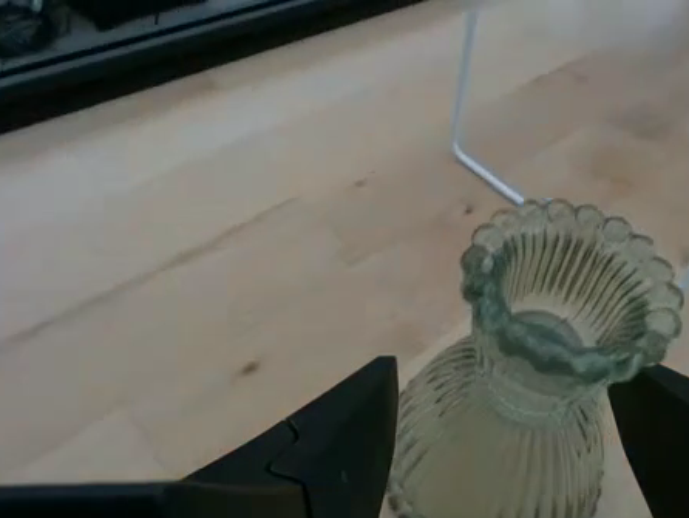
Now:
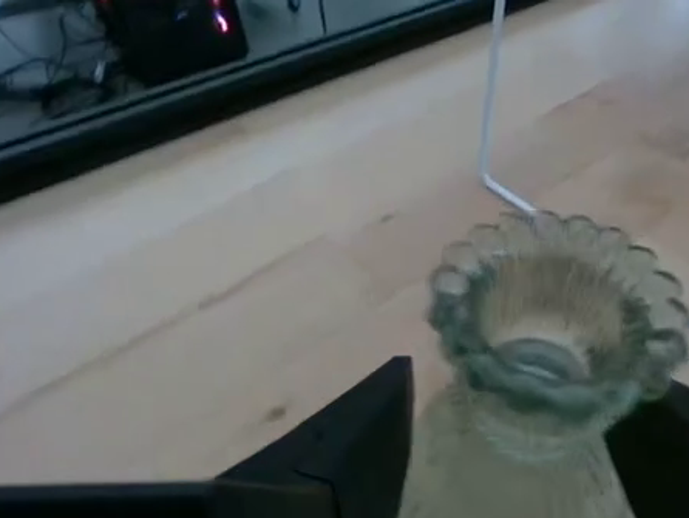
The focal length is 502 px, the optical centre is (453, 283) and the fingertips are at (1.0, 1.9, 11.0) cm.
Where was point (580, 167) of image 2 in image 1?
[549, 143]
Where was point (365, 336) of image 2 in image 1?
[337, 300]
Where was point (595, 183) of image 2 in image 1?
[563, 159]
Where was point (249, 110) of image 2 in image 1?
[219, 64]
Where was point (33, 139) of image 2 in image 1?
out of view
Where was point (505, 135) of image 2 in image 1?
[479, 106]
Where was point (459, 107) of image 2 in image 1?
[431, 76]
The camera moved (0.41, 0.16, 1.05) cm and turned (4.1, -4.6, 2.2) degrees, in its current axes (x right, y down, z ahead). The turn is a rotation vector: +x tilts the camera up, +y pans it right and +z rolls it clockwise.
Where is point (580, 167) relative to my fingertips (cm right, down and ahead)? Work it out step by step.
In image 1: (549, 143)
Lens distortion: small
With the camera's turn undone = (549, 143) rotated by (-4.1, 4.6, -2.2) degrees = (585, 175)
Disparity in y = 175 - 167 = 8 px, too small to triangulate
Estimated depth ~ 24.4 cm
Right of the camera = (x - centre x) * depth / focal length = (580 - 453) * 24.4 / 502 = 6.2 cm
Down from the camera = (y - centre y) * depth / focal length = (167 - 283) * 24.4 / 502 = -5.6 cm
From the fingertips = (right, down, depth) - fingertips = (6.2, -5.6, 24.4) - (1.0, 1.9, 11.0) = (5.2, -7.5, 13.4) cm
Between the fingers? no
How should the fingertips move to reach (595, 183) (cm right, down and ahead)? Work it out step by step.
In image 1: (563, 159)
Lens distortion: small
With the camera's turn undone = (563, 159) rotated by (-4.1, 4.6, -2.2) degrees = (600, 189)
Disparity in y = 189 - 183 = 6 px, too small to triangulate
Estimated depth ~ 23.6 cm
Right of the camera = (x - centre x) * depth / focal length = (595 - 453) * 23.6 / 502 = 6.7 cm
Down from the camera = (y - centre y) * depth / focal length = (183 - 283) * 23.6 / 502 = -4.7 cm
From the fingertips = (right, down, depth) - fingertips = (6.7, -4.7, 23.6) - (1.0, 1.9, 11.0) = (5.7, -6.6, 12.6) cm
Between the fingers? no
